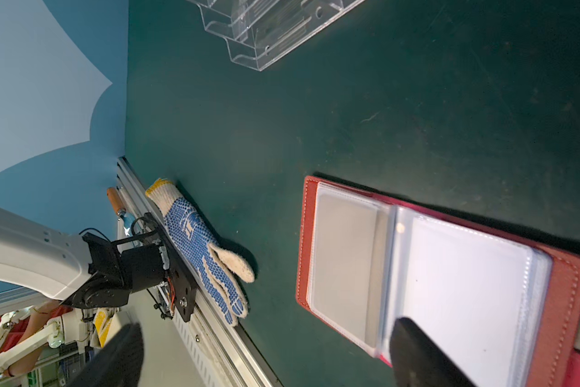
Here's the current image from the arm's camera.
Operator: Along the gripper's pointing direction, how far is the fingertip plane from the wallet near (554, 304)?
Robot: approx. 3.5 centimetres
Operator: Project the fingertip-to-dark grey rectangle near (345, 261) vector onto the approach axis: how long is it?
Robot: approx. 10.6 centimetres
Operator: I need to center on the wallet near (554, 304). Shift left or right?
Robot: right
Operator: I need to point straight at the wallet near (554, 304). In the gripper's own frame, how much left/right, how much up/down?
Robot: 12.7 centimetres right / 2.1 centimetres down
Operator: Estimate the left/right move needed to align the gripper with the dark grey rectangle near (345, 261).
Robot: 6.0 centimetres right
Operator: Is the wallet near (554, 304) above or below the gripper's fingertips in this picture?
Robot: above
